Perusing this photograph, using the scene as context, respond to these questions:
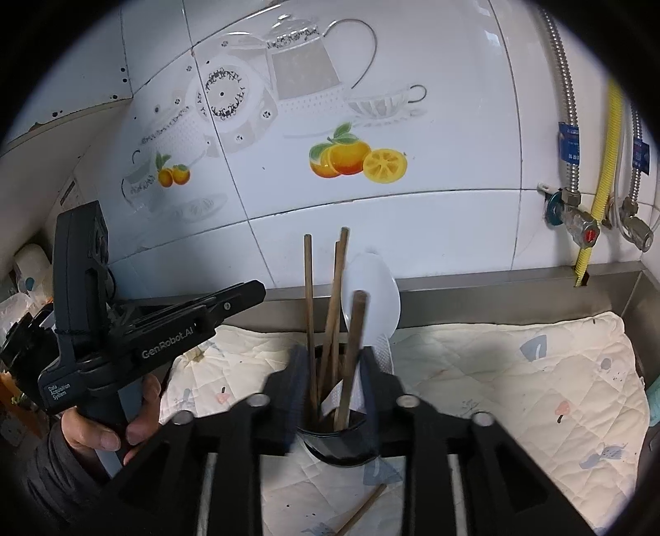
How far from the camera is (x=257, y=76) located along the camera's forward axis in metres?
0.189

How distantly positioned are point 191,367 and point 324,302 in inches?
12.20

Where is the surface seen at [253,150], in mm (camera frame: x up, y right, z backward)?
(149, -86, -244)

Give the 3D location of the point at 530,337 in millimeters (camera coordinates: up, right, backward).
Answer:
(-72, 270, -260)

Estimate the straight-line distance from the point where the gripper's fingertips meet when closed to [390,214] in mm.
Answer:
189

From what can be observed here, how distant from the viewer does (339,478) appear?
22.7 centimetres

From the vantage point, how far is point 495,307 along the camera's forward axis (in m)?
0.279

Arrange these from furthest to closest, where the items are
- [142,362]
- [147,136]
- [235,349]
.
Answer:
[235,349]
[147,136]
[142,362]

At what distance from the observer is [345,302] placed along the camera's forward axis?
252 millimetres

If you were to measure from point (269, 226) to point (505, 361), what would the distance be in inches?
14.08

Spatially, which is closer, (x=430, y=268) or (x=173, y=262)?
(x=430, y=268)

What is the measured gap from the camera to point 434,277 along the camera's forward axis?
0.297 meters

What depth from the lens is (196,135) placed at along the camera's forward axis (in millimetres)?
237

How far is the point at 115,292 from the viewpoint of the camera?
47.1 centimetres

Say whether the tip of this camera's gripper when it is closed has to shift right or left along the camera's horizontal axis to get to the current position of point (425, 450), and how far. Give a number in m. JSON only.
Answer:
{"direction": "right", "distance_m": 0.025}

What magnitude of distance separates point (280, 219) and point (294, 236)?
27 mm

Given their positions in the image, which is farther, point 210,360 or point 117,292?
point 117,292

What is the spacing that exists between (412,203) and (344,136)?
0.331 ft

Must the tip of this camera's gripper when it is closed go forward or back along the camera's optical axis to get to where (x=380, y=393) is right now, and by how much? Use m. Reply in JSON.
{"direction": "back", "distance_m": 0.041}

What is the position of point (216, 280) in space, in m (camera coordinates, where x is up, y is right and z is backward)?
(0.006, -0.187, -0.383)

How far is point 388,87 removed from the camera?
0.595ft

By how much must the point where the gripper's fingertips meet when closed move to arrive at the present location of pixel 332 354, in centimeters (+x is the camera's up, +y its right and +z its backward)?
(-3.4, 0.0, -12.1)

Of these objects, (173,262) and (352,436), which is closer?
(352,436)

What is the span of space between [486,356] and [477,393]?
0.168 feet

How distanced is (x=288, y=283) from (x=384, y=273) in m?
0.178

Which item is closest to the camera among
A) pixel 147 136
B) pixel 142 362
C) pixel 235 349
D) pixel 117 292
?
pixel 142 362

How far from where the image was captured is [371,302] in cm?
21.9
